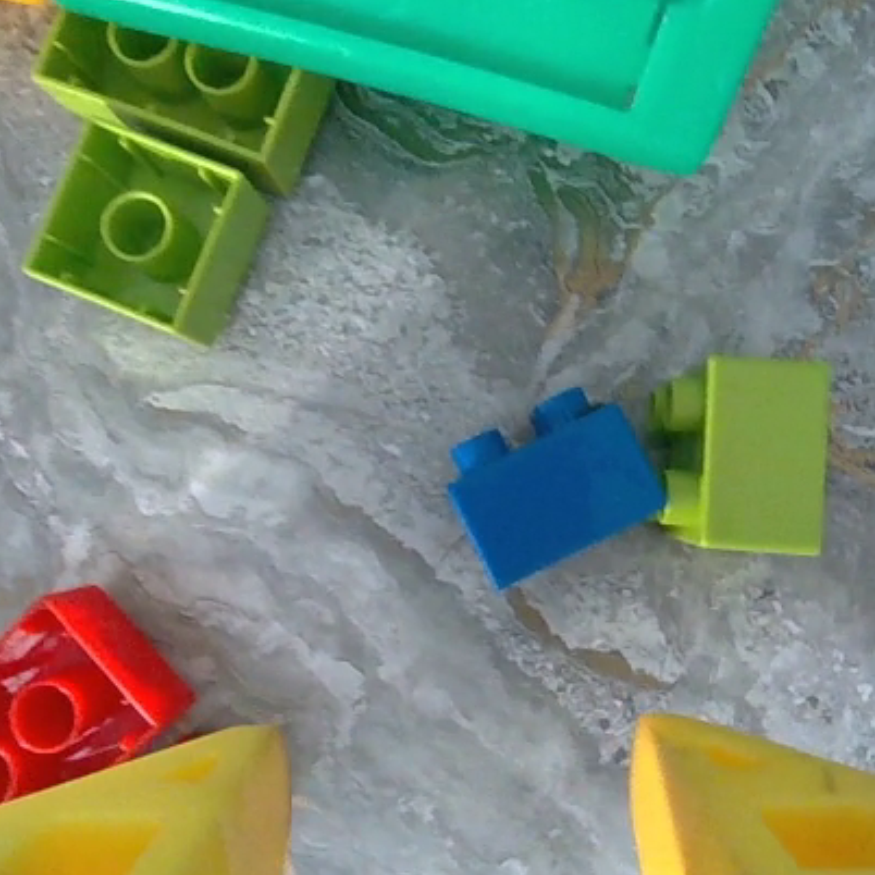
> On screen, must the teal bin at (601, 35) move down or up to reach the blue lego at (547, 499)?
down
> Does a leftward translation of the gripper move it away from the blue lego at (547, 499)? True or false?
true
> fingertips to the right of the teal bin at (601, 35)? True or false?
false
